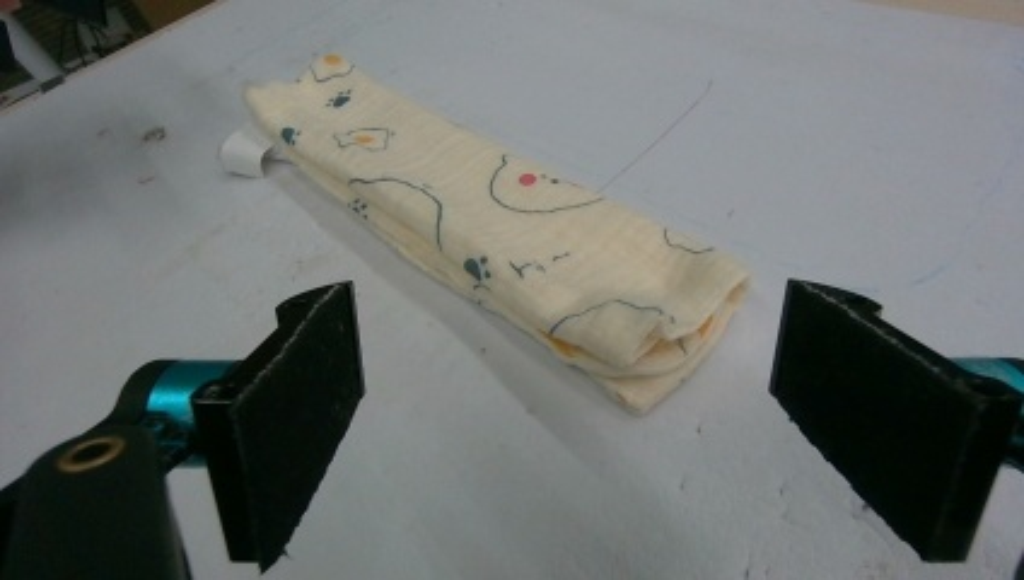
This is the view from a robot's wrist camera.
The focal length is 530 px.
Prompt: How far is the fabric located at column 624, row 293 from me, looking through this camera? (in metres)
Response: The depth of the fabric located at column 624, row 293 is 0.18 metres.

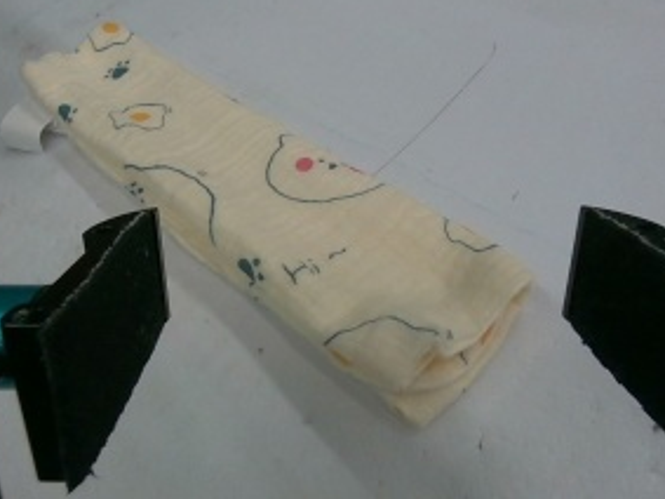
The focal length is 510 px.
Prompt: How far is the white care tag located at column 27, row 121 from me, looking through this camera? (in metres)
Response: The depth of the white care tag located at column 27, row 121 is 0.29 metres.

